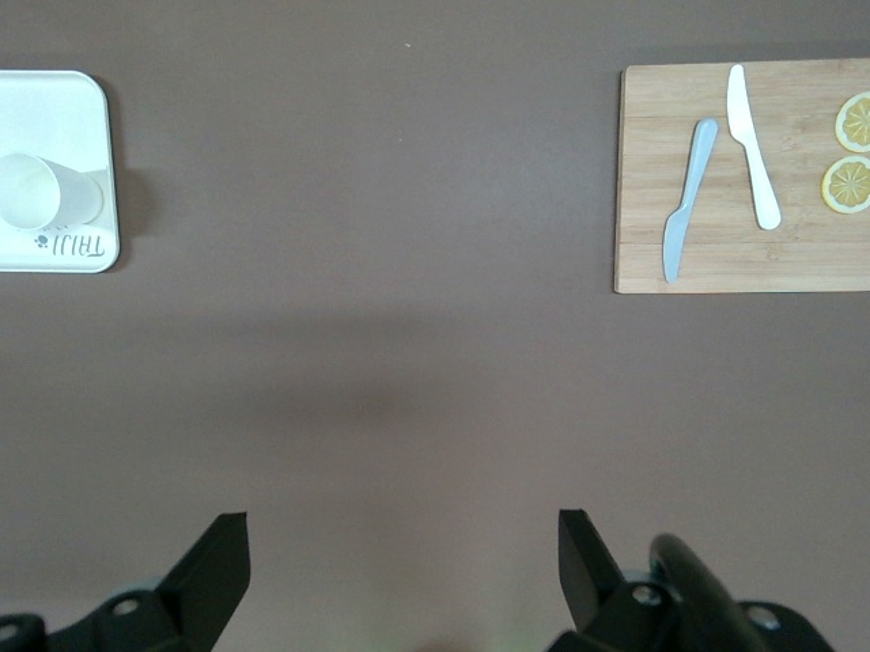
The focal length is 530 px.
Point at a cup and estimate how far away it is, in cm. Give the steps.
Pixel: (44, 196)
Edges: (51, 162), (51, 227)
Apparent span = 227 - 162 = 65 px
True span ~ 7.2 cm
Depth = focal length * true span / apparent span = 530 * 7.2 / 65 = 58.7 cm
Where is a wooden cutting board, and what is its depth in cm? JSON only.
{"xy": [817, 251], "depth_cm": 57.5}
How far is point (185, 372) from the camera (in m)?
0.64
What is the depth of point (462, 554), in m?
0.66
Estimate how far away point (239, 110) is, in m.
0.58
